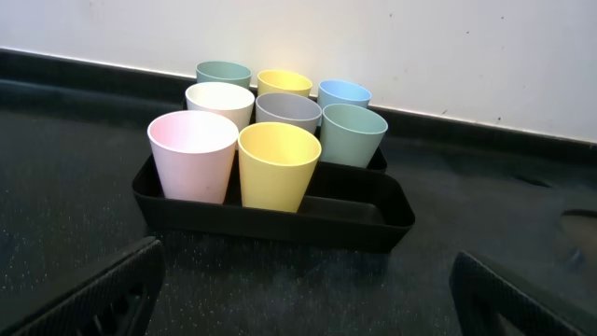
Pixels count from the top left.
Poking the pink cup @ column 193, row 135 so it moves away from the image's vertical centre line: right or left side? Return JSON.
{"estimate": "right"}
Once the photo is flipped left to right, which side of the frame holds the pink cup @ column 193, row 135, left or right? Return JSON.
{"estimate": "right"}
